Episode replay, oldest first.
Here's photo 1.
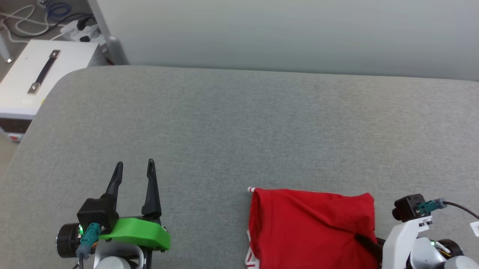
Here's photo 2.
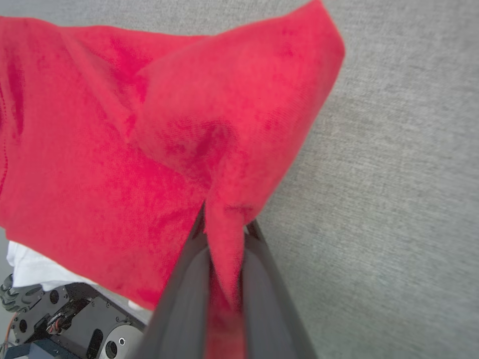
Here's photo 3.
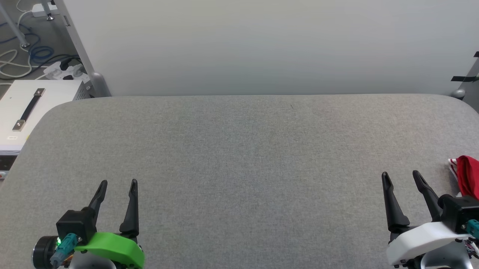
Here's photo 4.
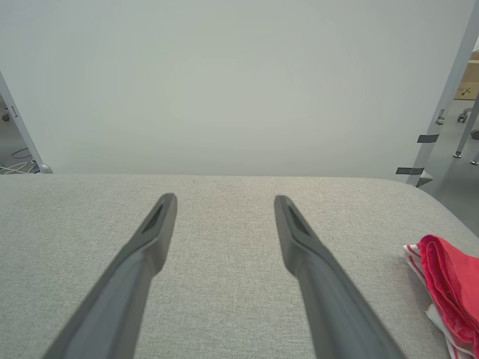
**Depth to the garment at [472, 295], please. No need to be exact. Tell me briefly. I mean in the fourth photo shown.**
Maybe 25 cm.

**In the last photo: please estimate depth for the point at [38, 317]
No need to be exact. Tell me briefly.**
Approximately 24 cm.

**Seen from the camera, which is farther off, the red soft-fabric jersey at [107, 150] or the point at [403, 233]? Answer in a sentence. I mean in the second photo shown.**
The farther one is the red soft-fabric jersey at [107, 150].

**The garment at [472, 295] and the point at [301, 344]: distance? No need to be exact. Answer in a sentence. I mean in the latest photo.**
My estimate is 18 cm.

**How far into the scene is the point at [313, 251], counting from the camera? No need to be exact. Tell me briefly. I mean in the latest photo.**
8 cm, roughly.

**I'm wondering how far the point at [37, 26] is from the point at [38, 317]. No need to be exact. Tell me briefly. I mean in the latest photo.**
Best guess: 71 cm.

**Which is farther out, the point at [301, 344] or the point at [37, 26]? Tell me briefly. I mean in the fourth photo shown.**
Farther: the point at [37, 26]

